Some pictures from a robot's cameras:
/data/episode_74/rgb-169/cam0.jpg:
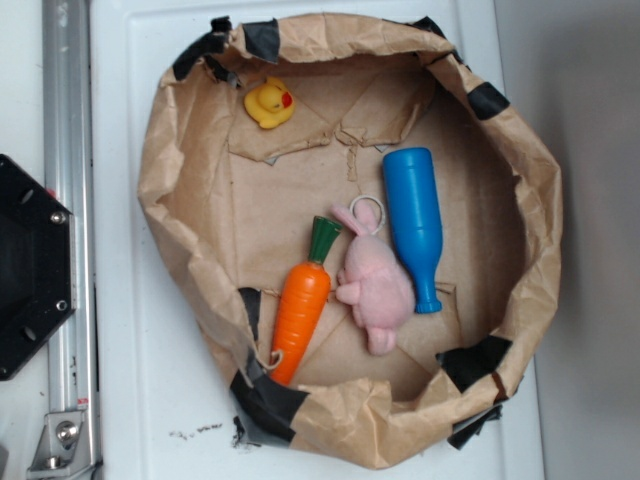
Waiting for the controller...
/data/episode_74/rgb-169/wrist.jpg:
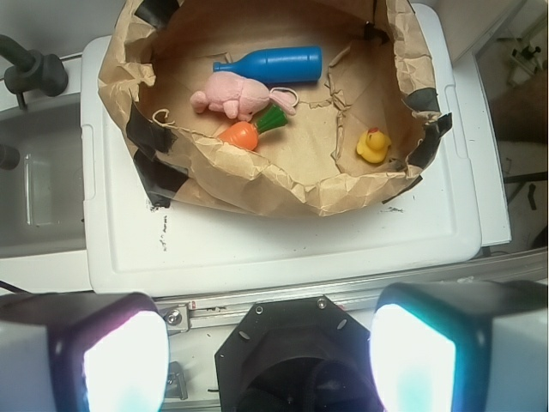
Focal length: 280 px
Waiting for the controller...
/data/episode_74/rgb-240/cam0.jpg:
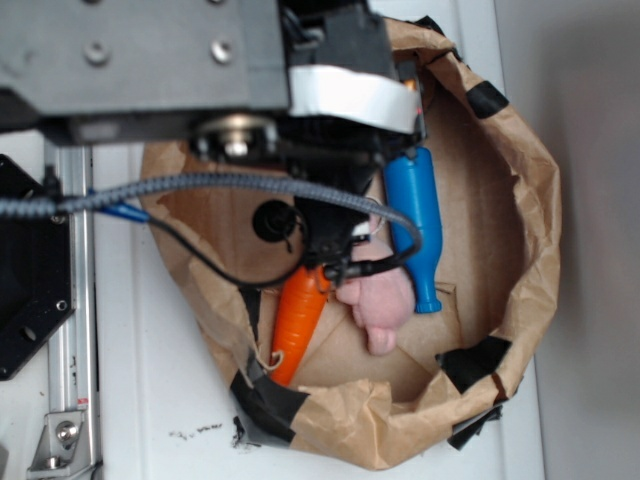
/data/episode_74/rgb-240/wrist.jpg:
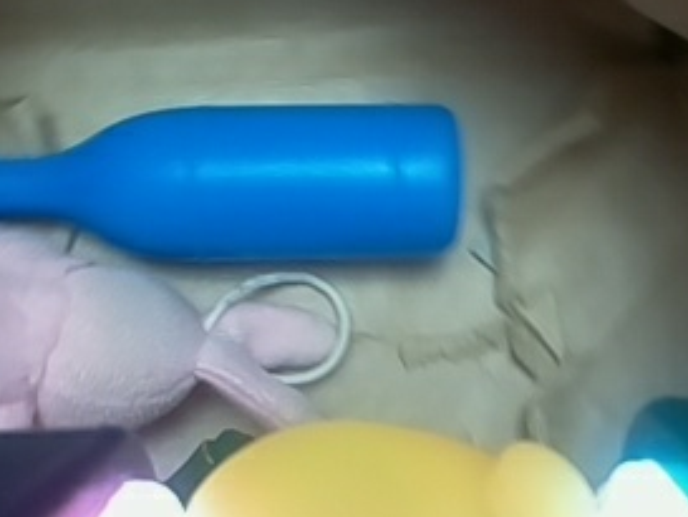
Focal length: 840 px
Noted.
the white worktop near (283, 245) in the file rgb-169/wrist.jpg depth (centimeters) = 29.1
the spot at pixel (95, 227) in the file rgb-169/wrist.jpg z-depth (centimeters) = 29.4
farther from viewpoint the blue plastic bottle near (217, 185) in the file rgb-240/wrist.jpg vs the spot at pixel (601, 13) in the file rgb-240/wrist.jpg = spot at pixel (601, 13) in the file rgb-240/wrist.jpg
